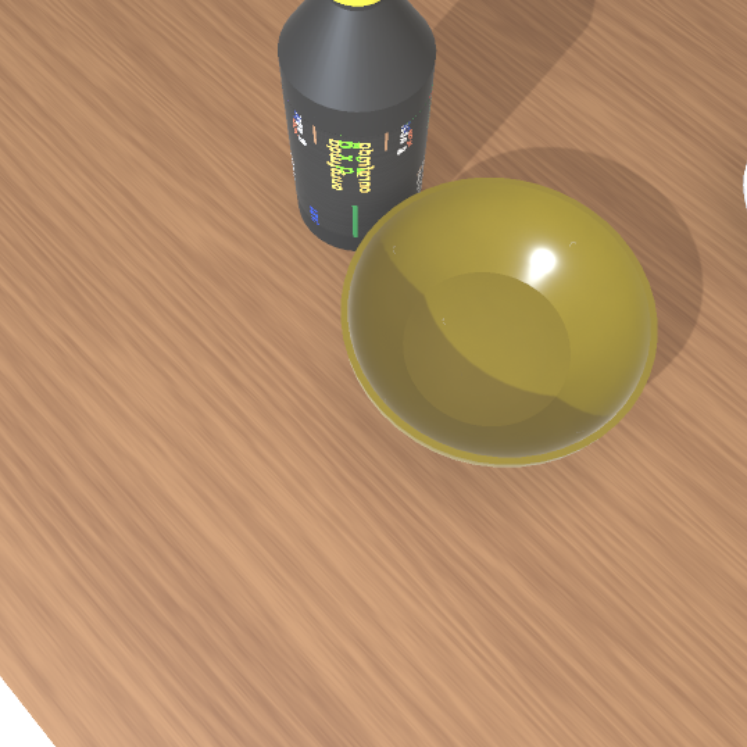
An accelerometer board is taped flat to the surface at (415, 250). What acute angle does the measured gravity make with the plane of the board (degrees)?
40
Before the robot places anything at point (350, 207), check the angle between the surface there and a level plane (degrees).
90
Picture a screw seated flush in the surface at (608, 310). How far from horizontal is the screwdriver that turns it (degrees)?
38
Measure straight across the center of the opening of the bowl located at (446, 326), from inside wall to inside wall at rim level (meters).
0.146
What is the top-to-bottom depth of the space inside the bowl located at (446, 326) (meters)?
0.043
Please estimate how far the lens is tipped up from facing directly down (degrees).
22
